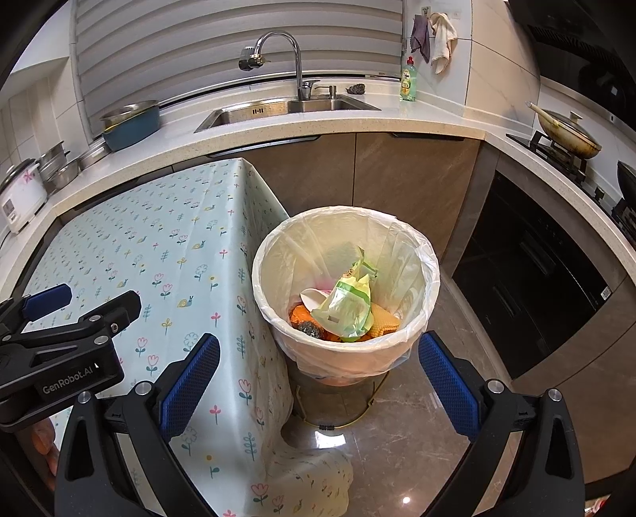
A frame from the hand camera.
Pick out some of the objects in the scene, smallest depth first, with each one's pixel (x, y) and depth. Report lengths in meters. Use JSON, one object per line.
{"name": "floral tablecloth", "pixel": [187, 241], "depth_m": 0.324}
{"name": "green plastic wrapper", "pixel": [346, 313], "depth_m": 0.332}
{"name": "white trash can", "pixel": [312, 248], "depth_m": 0.430}
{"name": "green dish soap bottle", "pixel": [409, 74], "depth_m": 0.771}
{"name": "stainless steel sink", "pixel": [249, 111], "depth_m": 0.866}

